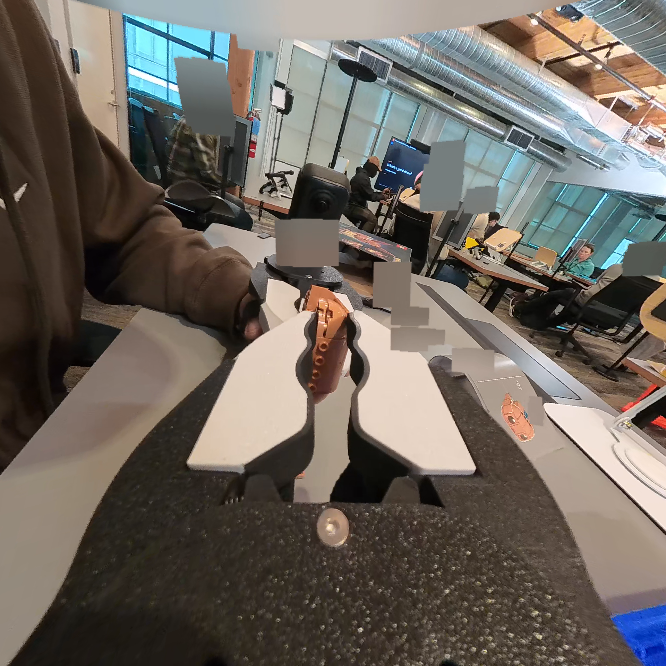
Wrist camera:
The image puts the point at (36, 537) at a depth of fifteen centimetres.
The Euclidean distance from the point at (20, 557) to the instruction booklet near (497, 396) measures forty-one centimetres.
A straight line from the point at (36, 537) to the point at (146, 202) would be thirty-one centimetres long.
Seen from the camera, the point at (146, 202) lies at a depth of thirty-two centimetres.
